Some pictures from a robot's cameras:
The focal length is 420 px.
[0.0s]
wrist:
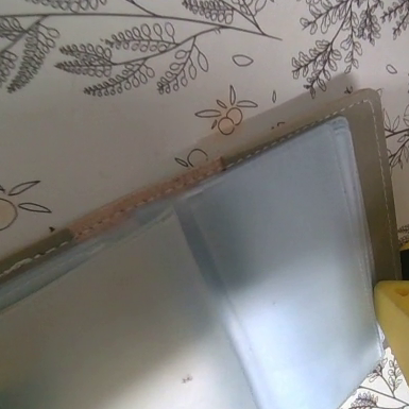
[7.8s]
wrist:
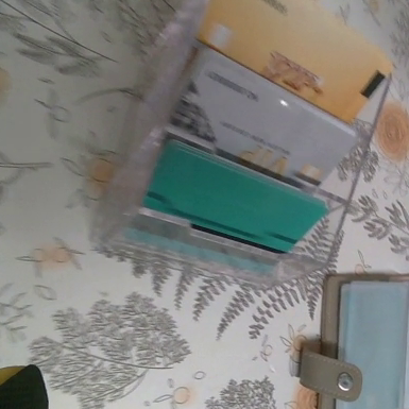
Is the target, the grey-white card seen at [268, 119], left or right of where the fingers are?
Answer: Right, I think.
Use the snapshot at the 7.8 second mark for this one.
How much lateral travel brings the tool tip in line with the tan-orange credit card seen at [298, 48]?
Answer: Looks like 2.7 cm right.
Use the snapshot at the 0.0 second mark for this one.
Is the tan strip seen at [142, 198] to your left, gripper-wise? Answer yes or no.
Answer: Yes
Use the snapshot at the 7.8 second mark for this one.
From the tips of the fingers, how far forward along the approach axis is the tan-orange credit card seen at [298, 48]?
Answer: The tan-orange credit card seen at [298, 48]: 12.6 cm.
